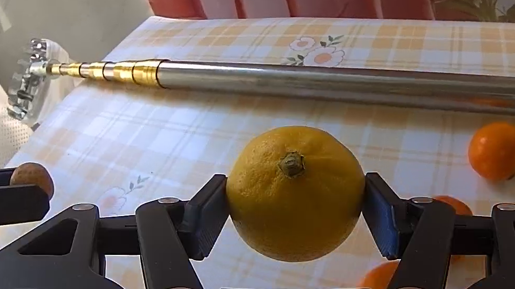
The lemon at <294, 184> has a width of 45mm.
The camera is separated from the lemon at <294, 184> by 118mm.
